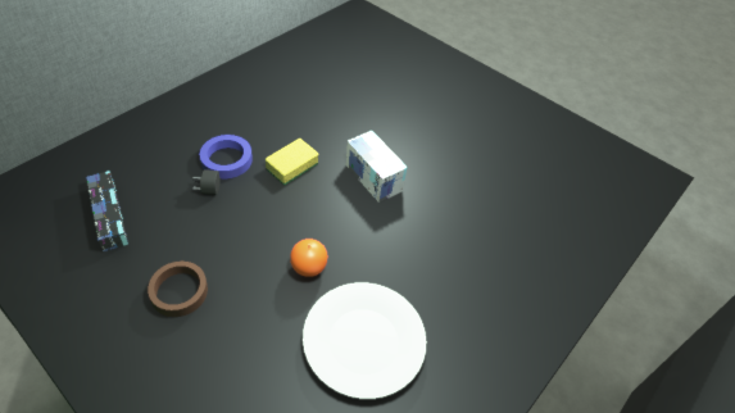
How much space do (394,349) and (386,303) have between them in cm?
8.1

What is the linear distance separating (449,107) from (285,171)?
461mm

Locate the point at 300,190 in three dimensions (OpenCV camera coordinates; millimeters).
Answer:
(-137, -33, 1154)

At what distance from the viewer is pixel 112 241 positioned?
3.319 feet

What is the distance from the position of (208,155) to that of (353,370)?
0.55 metres

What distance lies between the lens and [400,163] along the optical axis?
44.23 inches

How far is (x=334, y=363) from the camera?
92.1cm

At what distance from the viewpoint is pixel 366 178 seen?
1.15 metres

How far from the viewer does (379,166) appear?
1.11m

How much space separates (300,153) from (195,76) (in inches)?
15.53

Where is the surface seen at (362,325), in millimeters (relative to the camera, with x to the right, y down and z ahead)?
(-9, 200, 971)

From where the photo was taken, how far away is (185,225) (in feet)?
3.52

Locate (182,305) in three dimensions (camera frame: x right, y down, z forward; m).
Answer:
(-0.307, 0.165, 0.942)

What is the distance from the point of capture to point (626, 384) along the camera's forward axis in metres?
1.85

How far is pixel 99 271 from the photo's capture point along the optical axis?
3.267 ft

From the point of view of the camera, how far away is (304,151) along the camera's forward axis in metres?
1.18

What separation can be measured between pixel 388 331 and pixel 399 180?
0.31 meters

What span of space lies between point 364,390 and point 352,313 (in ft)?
0.45
